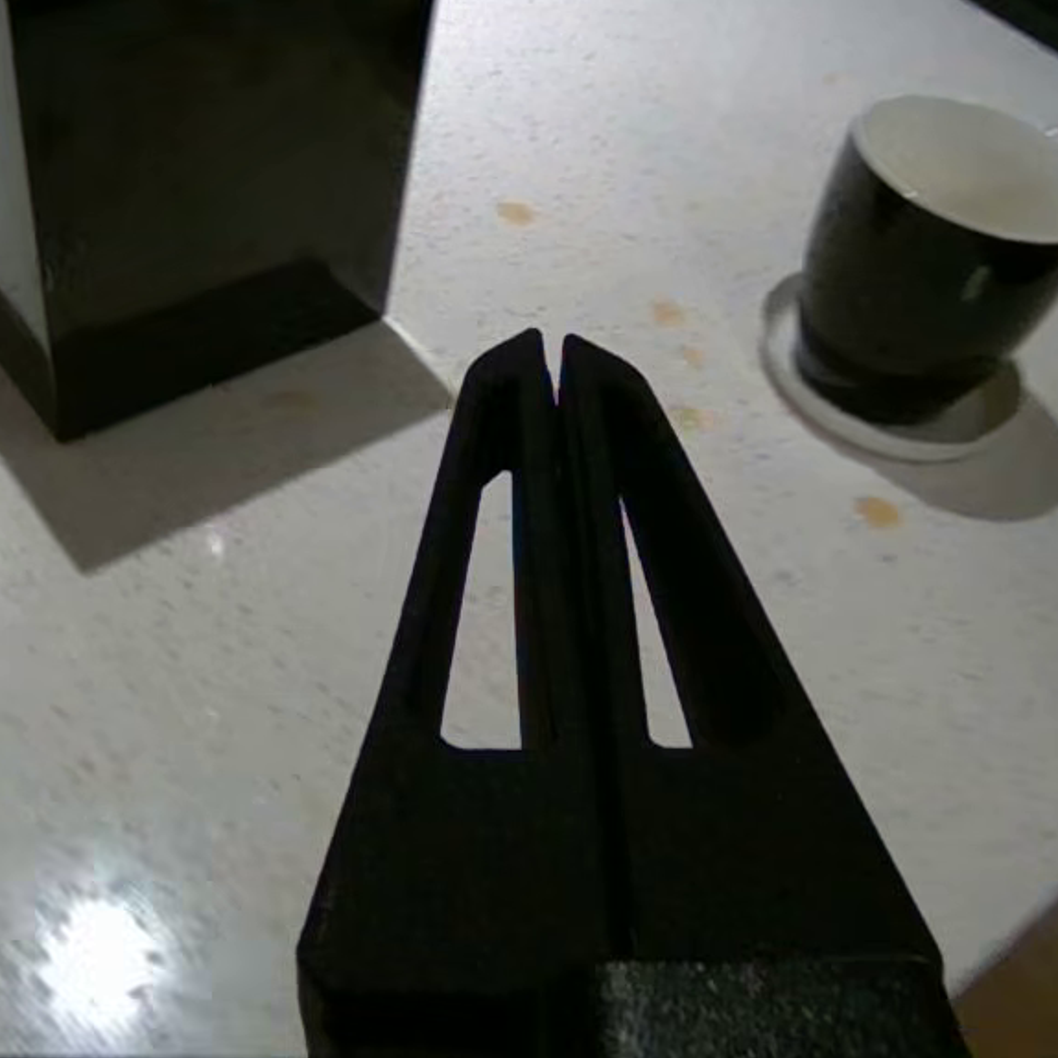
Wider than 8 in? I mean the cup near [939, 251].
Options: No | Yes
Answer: No
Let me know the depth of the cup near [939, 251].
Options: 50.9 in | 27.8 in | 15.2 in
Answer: 15.2 in
